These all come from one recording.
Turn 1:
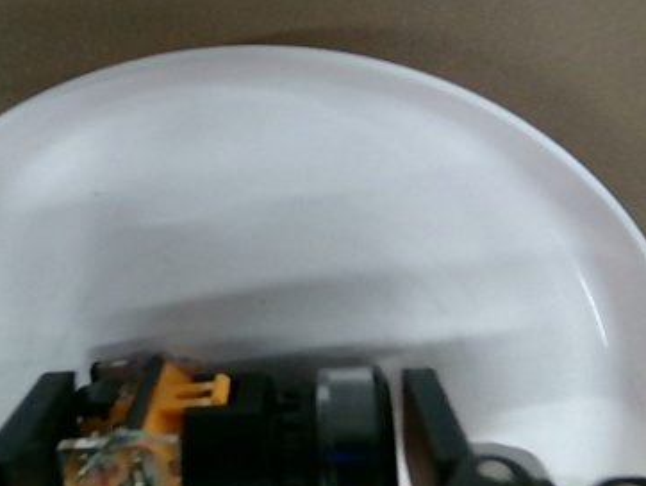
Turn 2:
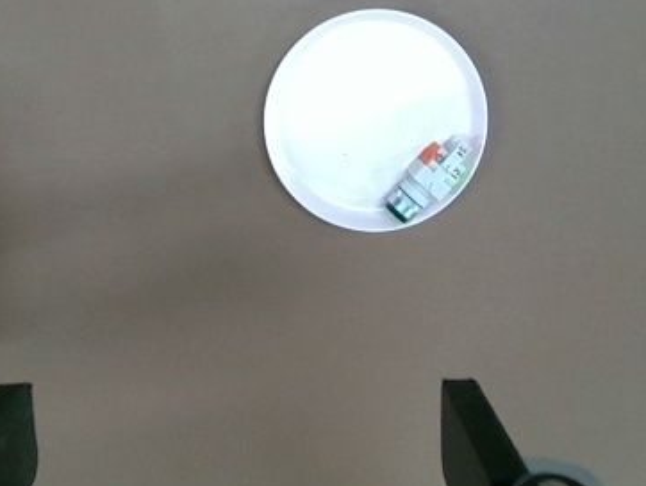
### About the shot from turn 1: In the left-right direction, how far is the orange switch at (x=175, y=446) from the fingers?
Left by 11 mm.

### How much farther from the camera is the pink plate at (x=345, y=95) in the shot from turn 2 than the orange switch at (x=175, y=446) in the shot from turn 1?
446 mm.

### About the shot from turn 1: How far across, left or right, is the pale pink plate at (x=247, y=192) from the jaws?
Right by 3 mm.

